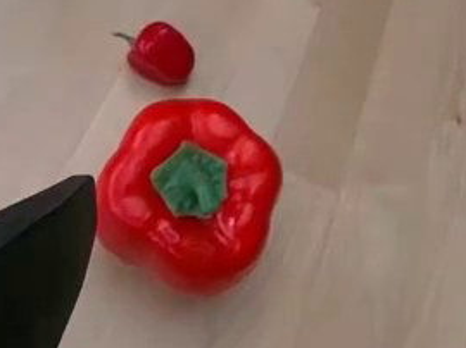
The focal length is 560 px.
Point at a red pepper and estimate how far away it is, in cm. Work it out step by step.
Pixel: (188, 190)
Endpoints: (149, 269), (236, 113)
Apparent size = √((236 − 149)² + (269 − 113)²) = 179 px
True size ≈ 7.1 cm
Depth = focal length × true size / apparent size = 560 × 7.1 / 179 = 22.2 cm
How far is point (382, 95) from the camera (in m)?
0.354
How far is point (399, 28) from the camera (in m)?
0.385
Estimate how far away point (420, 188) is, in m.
0.330
